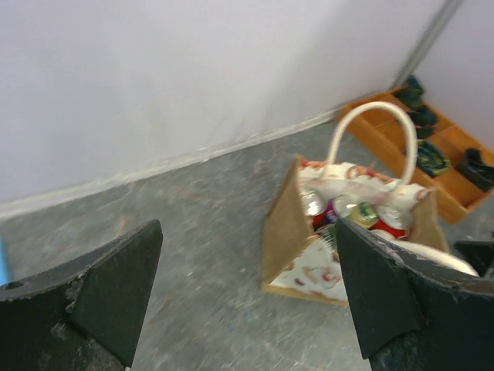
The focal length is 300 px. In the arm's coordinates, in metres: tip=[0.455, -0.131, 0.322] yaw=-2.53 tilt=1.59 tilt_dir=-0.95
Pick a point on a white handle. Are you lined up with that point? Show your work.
White handle: pixel (407, 125)
Where the gripper would land, going straight down: (206, 355)
Gap right in the image ≈ 0.227 m
Gap up in the image ≈ 0.233 m
Image right, in the arm's axes = (cos(yaw), sin(yaw)) = (cos(-2.53), sin(-2.53)) = (-0.819, -0.574)
Image up, in the arm's axes = (-sin(yaw), cos(yaw)) = (0.574, -0.819)
Move = gap right · image right + gap up · image up = 0.227 · (-0.819, -0.574) + 0.233 · (0.574, -0.819) = (-0.052, -0.321) m
New position = tip + move = (0.455, -0.131) + (-0.052, -0.321) = (0.403, -0.452) m
Length of the move = √((-0.052)² + (-0.321)²) = 0.325 m
Lined up (within 0.02 m)? 0.325 ≥ 0.02, so no
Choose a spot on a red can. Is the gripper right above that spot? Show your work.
Red can: pixel (397, 222)
Where the gripper would land, going straight down: (206, 355)
Gap right in the image ≈ 0.249 m
Gap up in the image ≈ 0.154 m
Image right, in the arm's axes = (cos(yaw), sin(yaw)) = (cos(-2.53), sin(-2.53)) = (-0.819, -0.574)
Image up, in the arm's axes = (-sin(yaw), cos(yaw)) = (0.574, -0.819)
Move = gap right · image right + gap up · image up = 0.249 · (-0.819, -0.574) + 0.154 · (0.574, -0.819) = (-0.116, -0.269) m
New position = tip + move = (0.455, -0.131) + (-0.116, -0.269) = (0.339, -0.400) m
Length of the move = √((-0.116)² + (-0.269)²) = 0.293 m
Lined up (within 0.02 m)? 0.293 ≥ 0.02, so no
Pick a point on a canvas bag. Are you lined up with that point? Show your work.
Canvas bag: pixel (301, 268)
Where the gripper would land, going straight down: (206, 355)
Gap right in the image ≈ 0.109 m
Gap up in the image ≈ 0.088 m
Image right, in the arm's axes = (cos(yaw), sin(yaw)) = (cos(-2.53), sin(-2.53)) = (-0.819, -0.574)
Image up, in the arm's axes = (-sin(yaw), cos(yaw)) = (0.574, -0.819)
Move = gap right · image right + gap up · image up = 0.109 · (-0.819, -0.574) + 0.088 · (0.574, -0.819) = (-0.039, -0.135) m
New position = tip + move = (0.455, -0.131) + (-0.039, -0.135) = (0.416, -0.266) m
Length of the move = √((-0.039)² + (-0.135)²) = 0.141 m
Lined up (within 0.02 m)? 0.141 ≥ 0.02, so no
